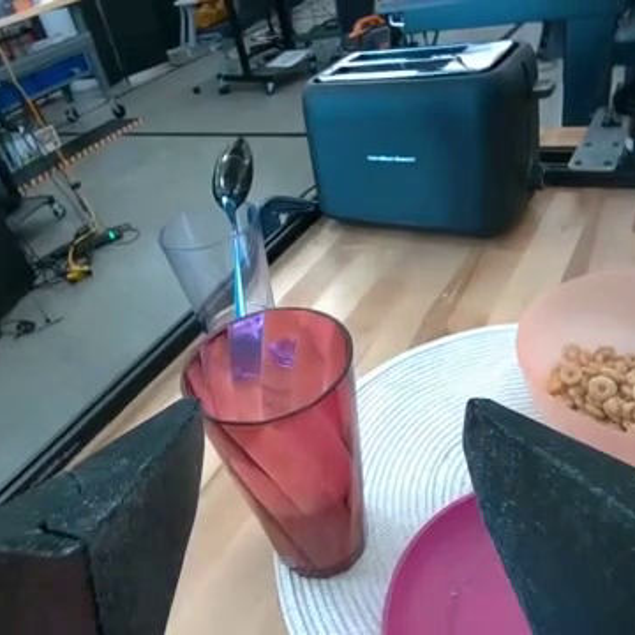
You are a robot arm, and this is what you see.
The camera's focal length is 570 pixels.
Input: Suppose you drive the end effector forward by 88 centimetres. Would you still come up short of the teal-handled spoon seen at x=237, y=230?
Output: No
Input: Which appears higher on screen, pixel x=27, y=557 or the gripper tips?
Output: The gripper tips
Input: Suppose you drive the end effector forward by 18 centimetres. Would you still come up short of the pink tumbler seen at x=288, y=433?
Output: No
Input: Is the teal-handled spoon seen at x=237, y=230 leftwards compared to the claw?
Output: Yes
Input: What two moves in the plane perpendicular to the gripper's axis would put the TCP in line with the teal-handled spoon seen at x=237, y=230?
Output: Left: 5.0 centimetres and down: 3.3 centimetres
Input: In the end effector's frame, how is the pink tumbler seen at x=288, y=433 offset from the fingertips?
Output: Left: 0.9 centimetres, down: 8.4 centimetres and forward: 13.6 centimetres
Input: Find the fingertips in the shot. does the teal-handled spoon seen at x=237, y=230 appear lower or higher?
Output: Higher
